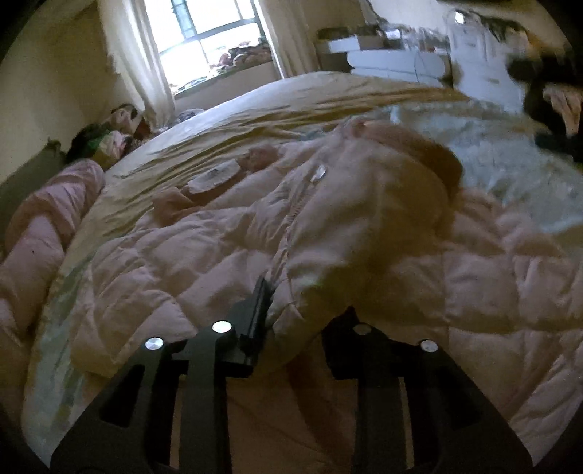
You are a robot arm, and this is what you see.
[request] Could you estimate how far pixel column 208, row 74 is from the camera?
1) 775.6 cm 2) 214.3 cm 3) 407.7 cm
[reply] 2
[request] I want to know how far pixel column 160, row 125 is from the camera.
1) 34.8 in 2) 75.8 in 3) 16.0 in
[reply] 2
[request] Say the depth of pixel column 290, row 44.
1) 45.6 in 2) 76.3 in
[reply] 2
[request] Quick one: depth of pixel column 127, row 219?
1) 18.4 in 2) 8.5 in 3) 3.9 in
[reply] 1
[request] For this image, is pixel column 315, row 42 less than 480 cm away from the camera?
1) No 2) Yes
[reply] 2
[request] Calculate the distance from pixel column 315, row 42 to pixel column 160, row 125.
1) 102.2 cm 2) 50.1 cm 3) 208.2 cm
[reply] 3
